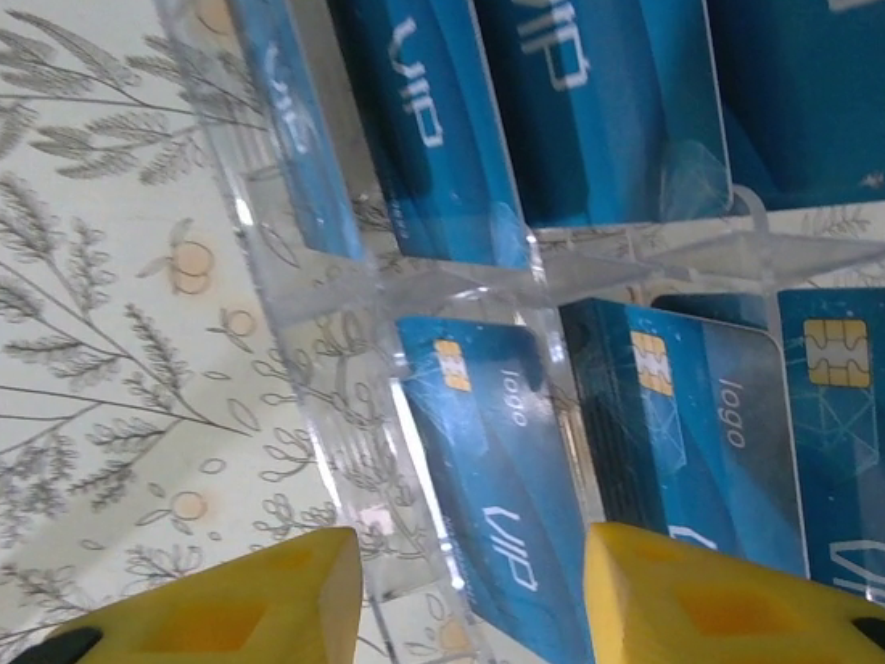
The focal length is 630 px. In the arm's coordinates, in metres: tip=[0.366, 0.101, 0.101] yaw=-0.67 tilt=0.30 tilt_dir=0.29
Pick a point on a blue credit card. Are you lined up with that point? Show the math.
Blue credit card: at (478, 381)
Going straight down, the gripper lands at: (434, 437)
Error right in the picture ≈ 0.008 m
Error up in the picture ≈ 0.016 m
Picture right, in the arm's axes = (cos(yaw), sin(yaw)) = (cos(-0.67), sin(-0.67)) = (0.784, -0.621)
Picture up, in the arm's axes = (-sin(yaw), cos(yaw)) = (0.621, 0.784)
Move = error right · picture right + error up · picture up = 0.008 · (0.784, -0.621) + 0.016 · (0.621, 0.784) = (0.016, 0.008) m
Goal = tip + move = (0.366, 0.101) + (0.016, 0.008) = (0.382, 0.109) m
Length of the move = √(0.016² + 0.008²) = 0.018 m
Lined up (within 0.02 m)? 0.018 < 0.02, so yes
